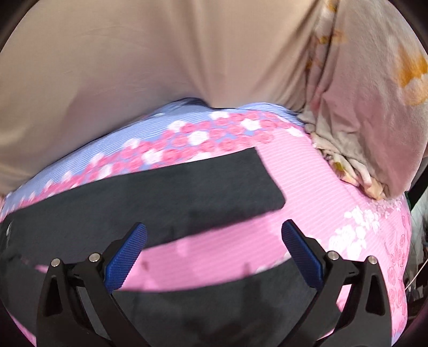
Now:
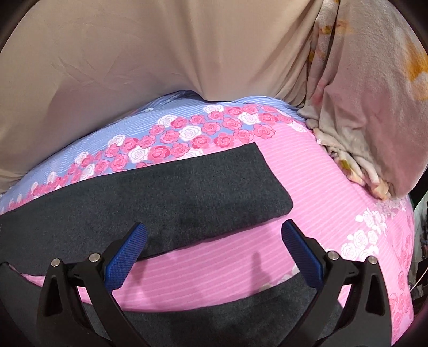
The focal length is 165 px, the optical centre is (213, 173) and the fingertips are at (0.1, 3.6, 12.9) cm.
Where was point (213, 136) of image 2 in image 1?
[219, 141]
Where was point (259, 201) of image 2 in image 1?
[256, 198]
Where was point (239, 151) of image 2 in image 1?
[240, 154]
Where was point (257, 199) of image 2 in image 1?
[254, 196]
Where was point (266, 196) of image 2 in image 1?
[262, 193]
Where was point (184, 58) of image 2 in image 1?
[192, 69]
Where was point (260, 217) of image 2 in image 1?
[256, 211]
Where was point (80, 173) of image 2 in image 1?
[97, 173]
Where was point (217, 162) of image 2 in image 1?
[221, 164]
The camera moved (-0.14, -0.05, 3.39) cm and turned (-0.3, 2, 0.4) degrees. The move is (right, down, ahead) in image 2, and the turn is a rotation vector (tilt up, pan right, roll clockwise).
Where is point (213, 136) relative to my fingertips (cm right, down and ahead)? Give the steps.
Match in image 1: (219, 141)
Lens distortion: small
With the camera's turn undone = (219, 141) rotated by (0.3, -2, -0.4) degrees = (213, 140)
Parallax in y = 140 - 136 = 4 px, too small to triangulate
Depth by eye: about 25.2 cm
Right of the camera: about 0.1 cm
Down from the camera: about -5.8 cm
From the fingertips = (right, down, depth) - fingertips = (0.1, -5.8, 25.2) - (0.1, 3.6, 12.9) = (0.0, -9.4, 12.3) cm
Between the fingers? no
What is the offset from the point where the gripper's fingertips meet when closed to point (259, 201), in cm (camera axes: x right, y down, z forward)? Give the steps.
Match in image 1: (256, 198)
Lens distortion: small
With the camera's turn undone = (256, 198) rotated by (0.3, -2, -0.4) degrees = (250, 197)
Parallax in x = 250 - 259 = -9 px, too small to triangulate
Depth by eye: about 16.6 cm
Right of the camera: about 4.9 cm
Down from the camera: about 3.0 cm
From the fingertips = (right, down, depth) - fingertips = (4.9, 3.0, 16.6) - (0.1, 3.6, 12.9) = (4.8, -0.6, 3.7) cm
Between the fingers? no
